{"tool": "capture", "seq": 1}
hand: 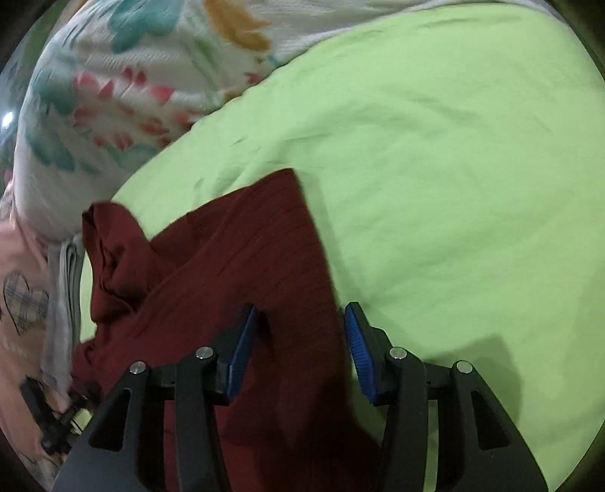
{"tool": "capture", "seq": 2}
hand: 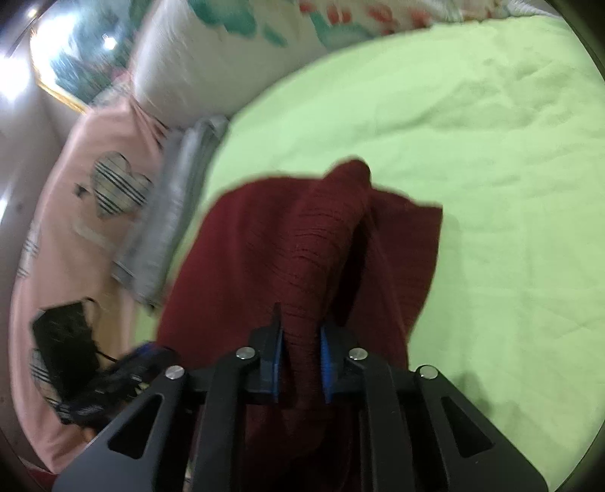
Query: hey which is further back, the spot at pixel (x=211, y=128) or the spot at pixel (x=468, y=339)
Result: The spot at pixel (x=211, y=128).
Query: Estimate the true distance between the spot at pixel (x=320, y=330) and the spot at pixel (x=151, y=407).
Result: 7.4 cm.
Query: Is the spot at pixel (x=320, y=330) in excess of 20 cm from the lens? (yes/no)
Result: No.
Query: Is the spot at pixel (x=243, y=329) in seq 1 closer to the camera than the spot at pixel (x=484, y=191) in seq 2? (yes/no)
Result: Yes.
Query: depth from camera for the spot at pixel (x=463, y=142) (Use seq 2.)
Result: 14.8 cm.
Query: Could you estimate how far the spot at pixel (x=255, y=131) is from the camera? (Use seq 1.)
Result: 19.2 cm.
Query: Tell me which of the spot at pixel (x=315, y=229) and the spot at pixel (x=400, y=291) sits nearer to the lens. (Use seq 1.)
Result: The spot at pixel (x=400, y=291).
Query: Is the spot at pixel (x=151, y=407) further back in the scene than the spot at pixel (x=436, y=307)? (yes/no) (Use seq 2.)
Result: No.
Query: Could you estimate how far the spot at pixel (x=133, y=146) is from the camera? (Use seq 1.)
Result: 29.1 cm.
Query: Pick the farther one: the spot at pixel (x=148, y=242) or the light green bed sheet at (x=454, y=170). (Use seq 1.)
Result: The spot at pixel (x=148, y=242).
